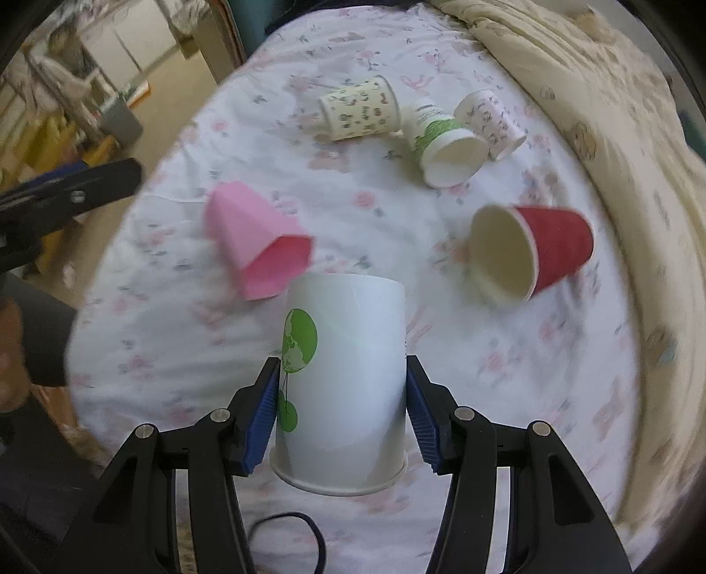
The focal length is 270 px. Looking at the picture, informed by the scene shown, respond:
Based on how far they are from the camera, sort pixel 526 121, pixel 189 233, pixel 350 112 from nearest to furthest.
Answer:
pixel 350 112
pixel 189 233
pixel 526 121

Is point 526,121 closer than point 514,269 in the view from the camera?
No

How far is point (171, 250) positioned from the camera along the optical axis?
0.787ft

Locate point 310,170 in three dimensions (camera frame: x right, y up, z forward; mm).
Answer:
(-32, 126, 258)

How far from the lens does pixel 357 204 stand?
247mm

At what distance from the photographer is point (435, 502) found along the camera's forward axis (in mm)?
176

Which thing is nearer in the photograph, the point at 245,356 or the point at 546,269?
the point at 546,269

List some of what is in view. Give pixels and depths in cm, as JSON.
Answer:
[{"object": "white cup", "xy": [342, 380], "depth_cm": 9.2}]

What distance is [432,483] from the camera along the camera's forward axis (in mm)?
183

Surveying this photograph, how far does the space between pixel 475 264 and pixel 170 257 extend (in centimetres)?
29.9

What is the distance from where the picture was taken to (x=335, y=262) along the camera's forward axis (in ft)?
0.775

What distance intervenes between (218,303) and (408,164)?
234mm

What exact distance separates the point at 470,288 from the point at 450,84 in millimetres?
312

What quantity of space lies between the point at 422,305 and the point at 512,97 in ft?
1.252

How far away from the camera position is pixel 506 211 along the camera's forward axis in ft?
0.545

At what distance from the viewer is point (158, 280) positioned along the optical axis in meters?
0.231

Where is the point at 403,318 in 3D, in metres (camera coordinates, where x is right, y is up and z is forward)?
(0.025, -0.010, 0.111)

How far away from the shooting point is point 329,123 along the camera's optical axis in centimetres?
23.3
